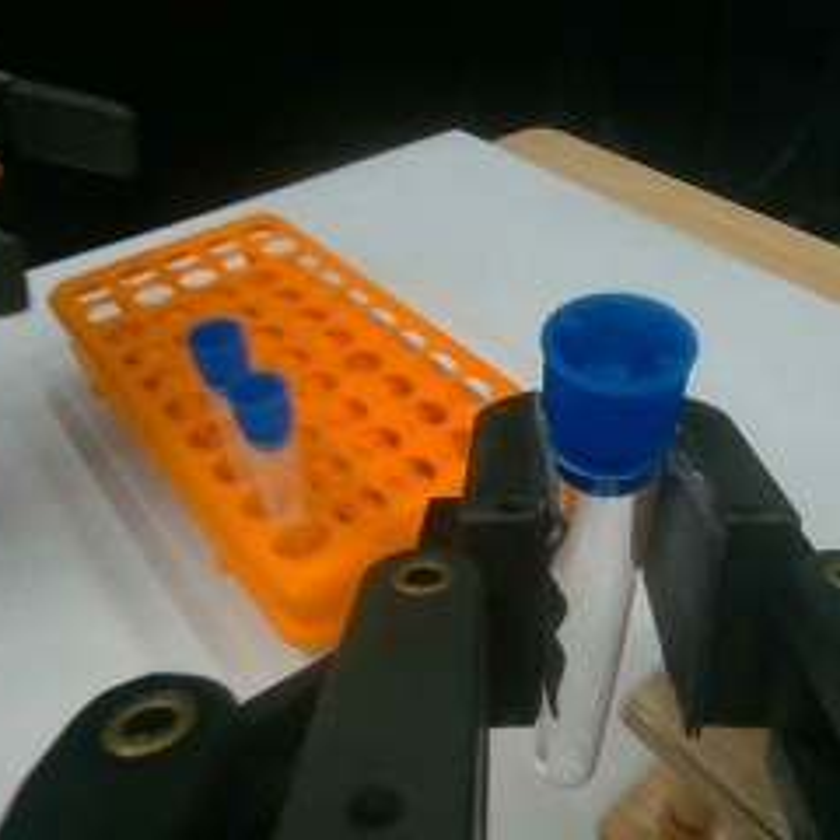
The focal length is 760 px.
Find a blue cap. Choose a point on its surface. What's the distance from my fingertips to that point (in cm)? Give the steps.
Where the fingertips would meet: pixel (579, 477), depth ≈ 11.2 cm
Blue cap: pixel (617, 337), depth ≈ 7.2 cm
Forward = object depth - fingertip depth = 7.2 - 11.2 = -4.0 cm
Right of the fingertips ≈ 0.0 cm
Down from the fingertips ≈ -1.6 cm
Straight-line distance = sqrt(forward^2 + right^2 + down^2) = sqrt((-4.0)^2 + 0.0^2 + (-1.6)^2) = 4.3 cm
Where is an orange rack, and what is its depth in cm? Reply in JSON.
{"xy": [390, 386], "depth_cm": 31.6}
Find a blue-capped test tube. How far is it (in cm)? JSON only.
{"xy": [260, 390], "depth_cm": 20.0}
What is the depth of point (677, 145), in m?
1.549
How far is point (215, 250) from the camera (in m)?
0.406
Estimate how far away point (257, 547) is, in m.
0.247
